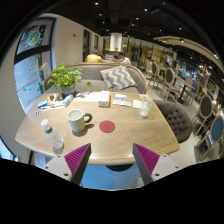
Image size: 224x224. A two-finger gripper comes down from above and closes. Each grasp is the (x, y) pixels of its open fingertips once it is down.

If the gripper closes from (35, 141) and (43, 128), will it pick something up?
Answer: No

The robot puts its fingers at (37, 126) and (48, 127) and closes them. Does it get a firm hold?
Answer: No

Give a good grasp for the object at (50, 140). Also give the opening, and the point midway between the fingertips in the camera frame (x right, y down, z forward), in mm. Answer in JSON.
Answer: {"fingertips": [[41, 127], [53, 128]], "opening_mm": 70, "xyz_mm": [-264, 65, 277]}

